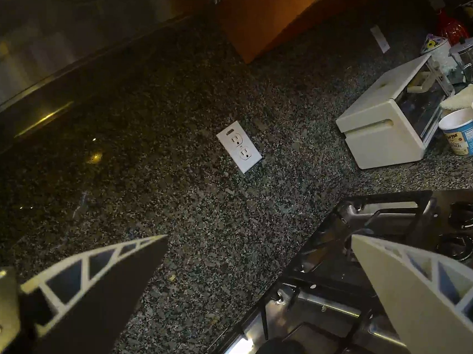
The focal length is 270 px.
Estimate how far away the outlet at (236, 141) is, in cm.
65.7
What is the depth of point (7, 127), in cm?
40.1
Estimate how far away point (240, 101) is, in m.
0.667
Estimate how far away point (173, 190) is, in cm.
55.8
